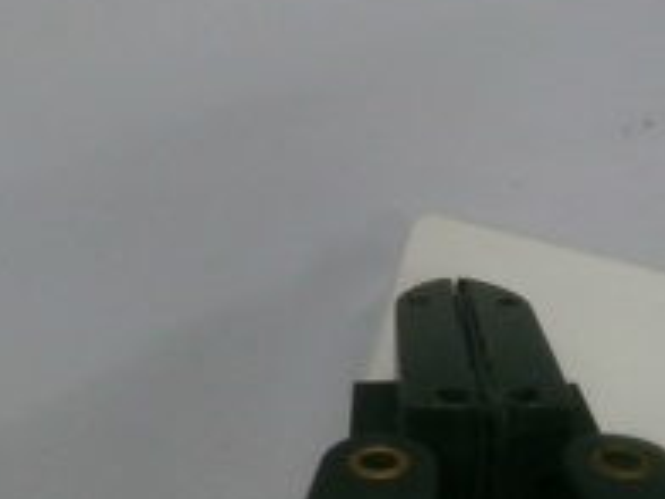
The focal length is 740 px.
From this vantage point, how far off is point (x=249, y=273) (centimeters)?
around 15.6 cm
What depth does the camera see point (x=320, y=368) at (centimeters)?
around 14.4 cm
distance from camera to point (x=347, y=480) (centimeters)?
around 6.8 cm
How far from the camera would you say point (x=11, y=398) is (centimeters)?
around 14.1 cm
What distance separates point (x=310, y=381) from the camera (centimeters)?
around 14.3 cm
Depth of point (x=262, y=72) from the viewer (centimeters)?
around 18.7 cm
Are the camera and point (x=245, y=229) separated by more than 40 cm? Answer yes or no.
no
